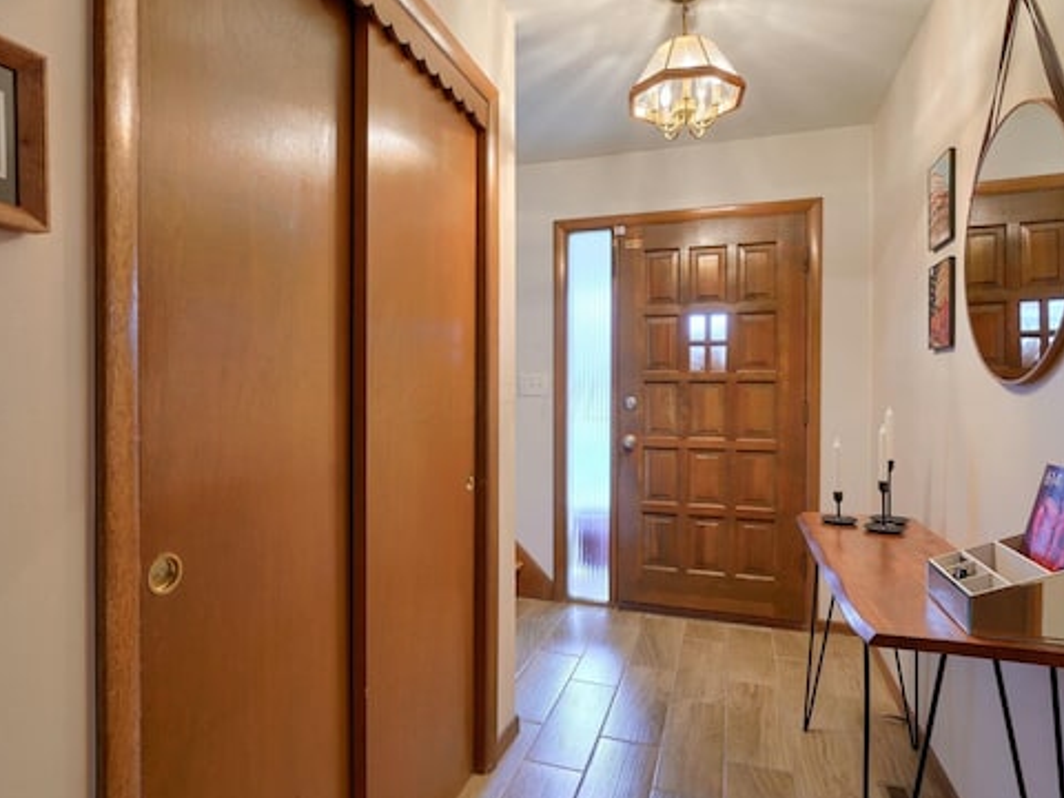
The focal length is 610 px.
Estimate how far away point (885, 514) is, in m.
2.012
